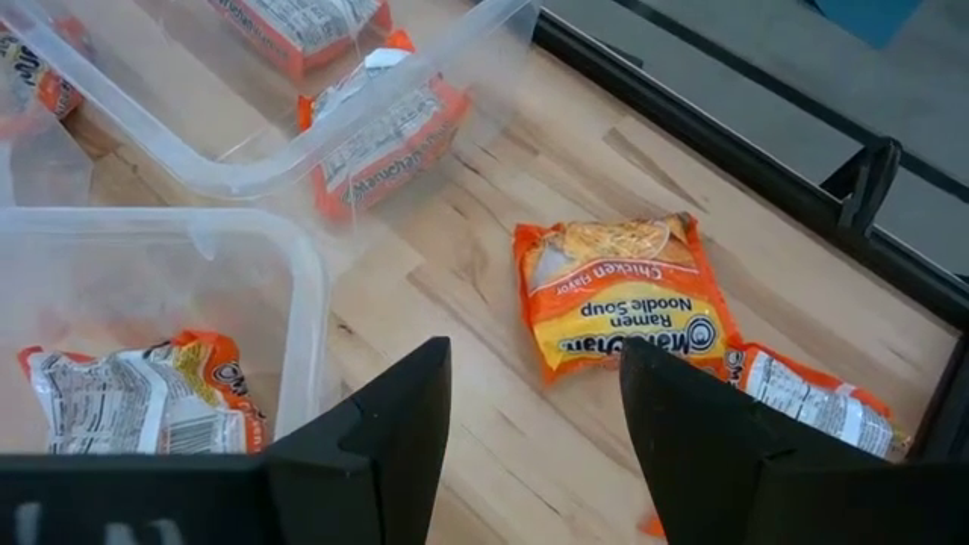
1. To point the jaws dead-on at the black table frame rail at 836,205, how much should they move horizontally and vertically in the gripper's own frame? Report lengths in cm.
right 25.3 / down 2.5
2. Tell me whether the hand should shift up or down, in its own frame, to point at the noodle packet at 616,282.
down
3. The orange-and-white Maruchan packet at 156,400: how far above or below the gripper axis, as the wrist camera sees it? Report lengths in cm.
down 7.2
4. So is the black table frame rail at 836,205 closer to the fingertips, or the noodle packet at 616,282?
noodle packet
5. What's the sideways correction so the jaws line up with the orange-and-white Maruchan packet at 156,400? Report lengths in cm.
left 15.6
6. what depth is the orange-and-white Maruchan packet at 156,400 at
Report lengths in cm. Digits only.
21.7
